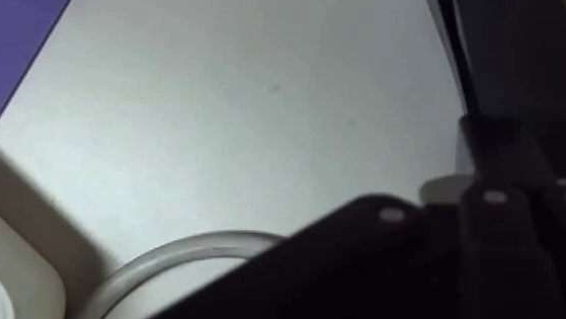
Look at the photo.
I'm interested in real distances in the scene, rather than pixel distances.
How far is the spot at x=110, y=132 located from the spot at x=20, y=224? 5 centimetres
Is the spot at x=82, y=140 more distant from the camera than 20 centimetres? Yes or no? Yes
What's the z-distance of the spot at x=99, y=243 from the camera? 28 centimetres
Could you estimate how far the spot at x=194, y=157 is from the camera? 27 centimetres
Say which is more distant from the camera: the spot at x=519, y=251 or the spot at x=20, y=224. The spot at x=20, y=224
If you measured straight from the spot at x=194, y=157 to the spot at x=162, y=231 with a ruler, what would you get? 3 centimetres
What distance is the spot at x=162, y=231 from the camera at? 28 centimetres
